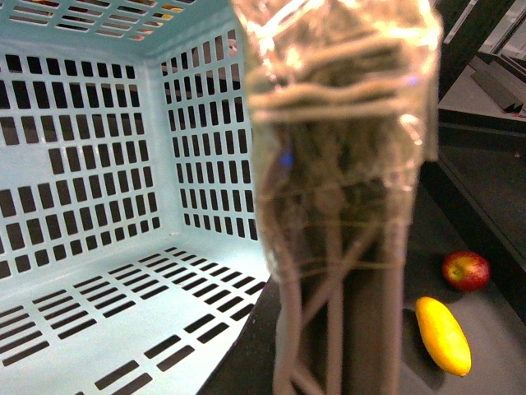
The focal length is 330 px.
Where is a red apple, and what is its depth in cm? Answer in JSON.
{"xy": [464, 269], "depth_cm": 63.5}
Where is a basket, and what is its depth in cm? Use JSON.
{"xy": [134, 273], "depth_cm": 31.0}
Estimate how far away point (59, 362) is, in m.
0.22
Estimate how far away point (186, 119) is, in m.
0.30
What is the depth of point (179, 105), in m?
0.32
